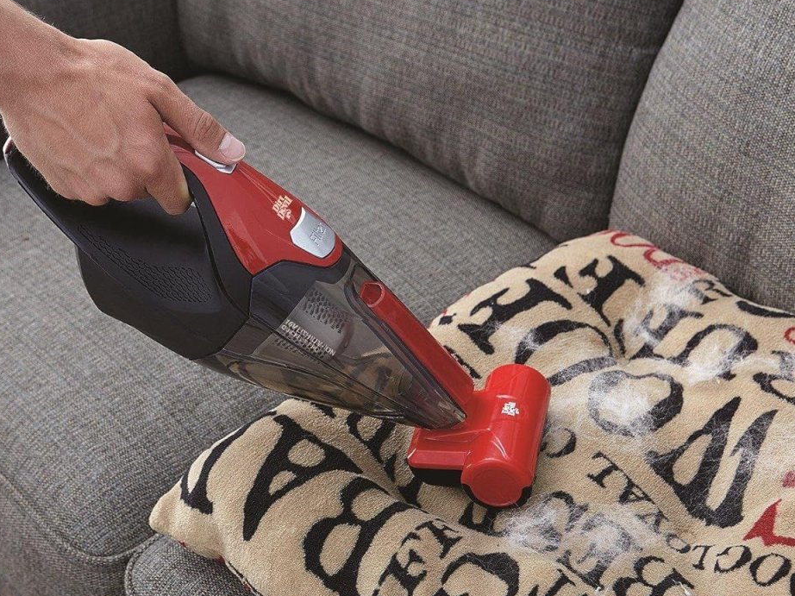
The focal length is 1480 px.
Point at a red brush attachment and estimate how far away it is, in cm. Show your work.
Position in the image: (486, 412)
Edges: (377, 281), (524, 488)
Size in pixels = √((524 - 377)² + (488 - 281)²) = 254 px
True size ≈ 16.8 cm
Distance from the camera = focal length · true size / size in pixels = 1480 · 16.8 / 254 = 97.9 cm
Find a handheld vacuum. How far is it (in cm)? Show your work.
Position in the image: (297, 316)
Edges: (3, 151), (537, 454)
Size in pixels = √((537 - 3)² + (454 - 151)²) = 614 px
True size ≈ 39.2 cm
Distance from the camera = focal length · true size / size in pixels = 1480 · 39.2 / 614 = 94.5 cm
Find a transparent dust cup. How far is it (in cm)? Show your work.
Position in the image: (331, 348)
Edges: (251, 304), (462, 418)
Size in pixels = √((462 - 251)² + (418 - 304)²) = 240 px
True size ≈ 15.5 cm
Distance from the camera = focal length · true size / size in pixels = 1480 · 15.5 / 240 = 95.6 cm
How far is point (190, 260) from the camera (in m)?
0.931
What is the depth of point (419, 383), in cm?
97.1
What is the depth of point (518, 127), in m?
1.245
